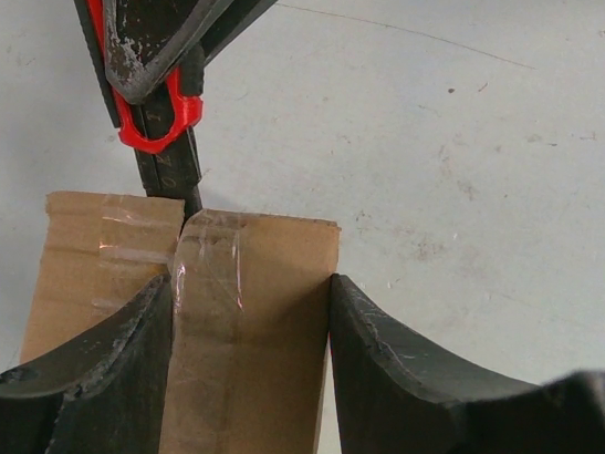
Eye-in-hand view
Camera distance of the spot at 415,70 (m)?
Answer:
0.277 m
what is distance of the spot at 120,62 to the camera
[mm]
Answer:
133 mm
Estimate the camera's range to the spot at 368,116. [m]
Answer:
0.277 m
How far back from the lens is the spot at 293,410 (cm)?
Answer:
14.1 cm
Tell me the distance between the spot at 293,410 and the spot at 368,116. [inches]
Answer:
7.2 in
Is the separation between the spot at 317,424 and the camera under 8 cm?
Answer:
no
